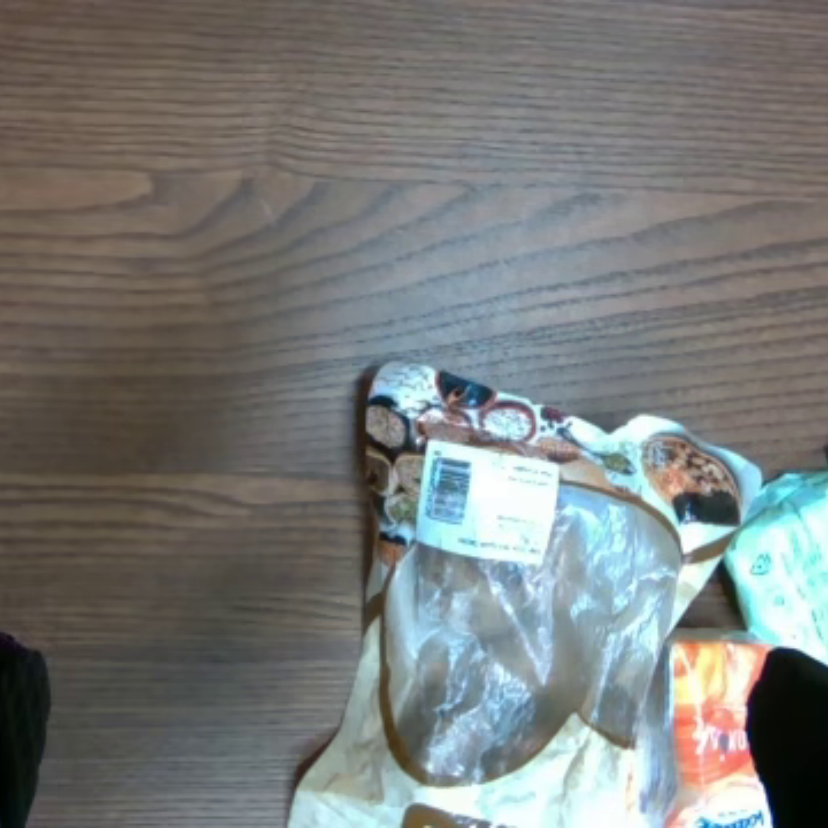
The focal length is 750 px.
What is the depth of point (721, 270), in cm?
32.4
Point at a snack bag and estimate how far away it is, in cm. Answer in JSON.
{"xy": [550, 518], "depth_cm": 27.1}
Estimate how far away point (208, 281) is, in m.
0.30
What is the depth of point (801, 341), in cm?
32.9
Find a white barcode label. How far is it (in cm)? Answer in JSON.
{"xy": [488, 491], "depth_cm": 27.0}
